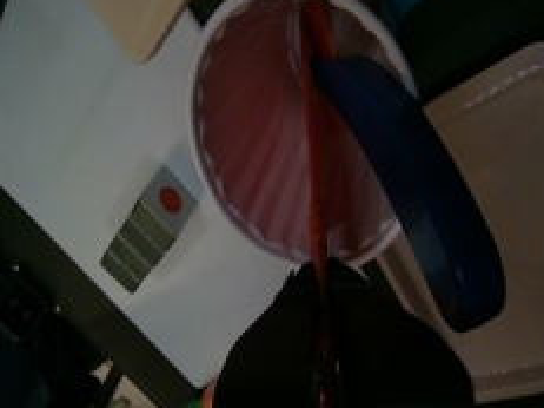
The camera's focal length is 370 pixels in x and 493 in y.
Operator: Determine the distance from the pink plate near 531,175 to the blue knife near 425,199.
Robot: 17.8 centimeters
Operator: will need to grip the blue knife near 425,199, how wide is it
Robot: 2.4 centimeters
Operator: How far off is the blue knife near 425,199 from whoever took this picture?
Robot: 11.6 centimeters
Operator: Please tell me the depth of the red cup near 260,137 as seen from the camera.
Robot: 21.2 centimeters
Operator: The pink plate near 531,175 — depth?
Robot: 24.8 centimeters
